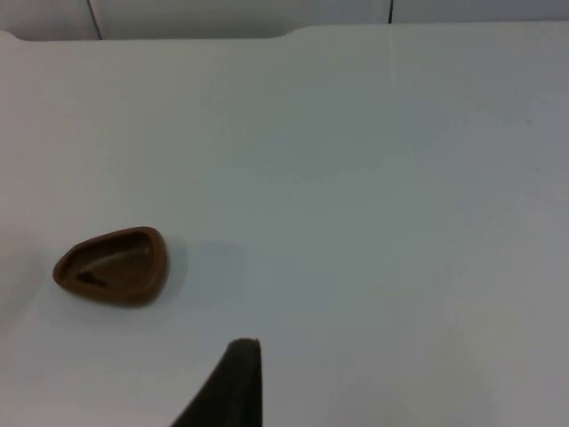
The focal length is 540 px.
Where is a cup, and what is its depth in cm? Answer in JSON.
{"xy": [112, 263], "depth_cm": 47.3}
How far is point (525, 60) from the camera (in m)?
0.647
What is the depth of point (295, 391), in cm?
39.9
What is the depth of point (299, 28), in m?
0.720
